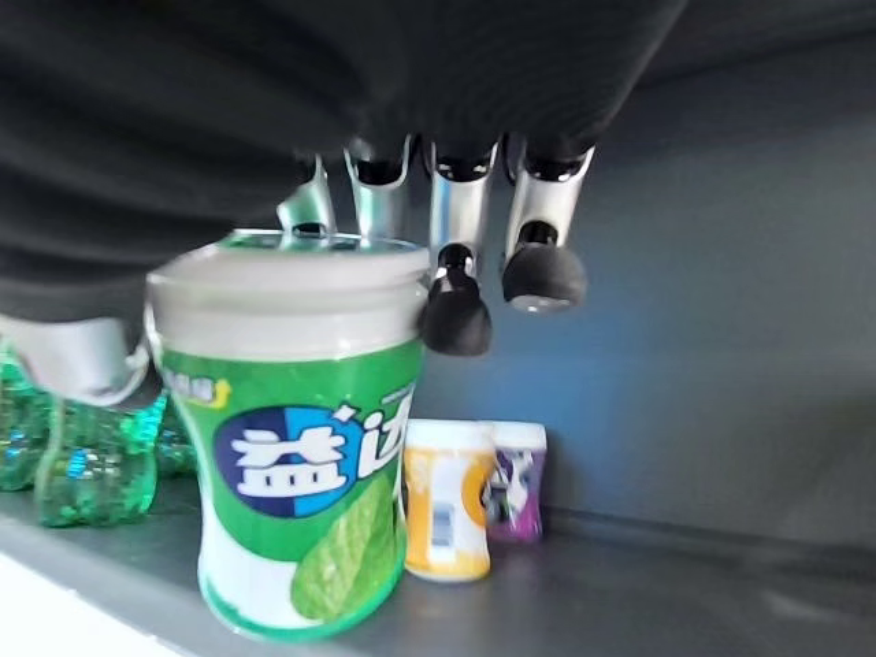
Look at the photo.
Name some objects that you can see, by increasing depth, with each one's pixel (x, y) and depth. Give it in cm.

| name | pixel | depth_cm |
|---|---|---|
| green plastic bottle | [97, 467] | 31.6 |
| purple gum bottle | [520, 448] | 33.6 |

